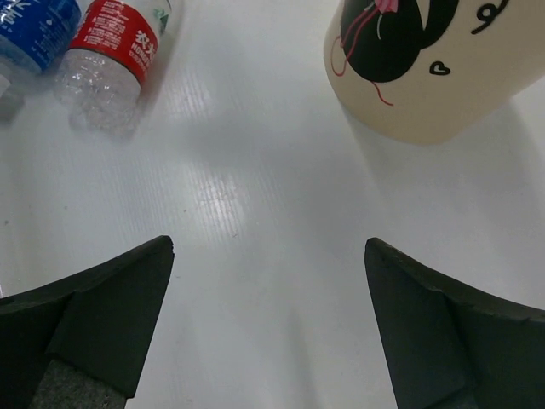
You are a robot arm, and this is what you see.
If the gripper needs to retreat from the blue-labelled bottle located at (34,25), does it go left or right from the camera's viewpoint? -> right
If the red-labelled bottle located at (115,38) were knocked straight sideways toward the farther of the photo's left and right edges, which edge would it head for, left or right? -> right
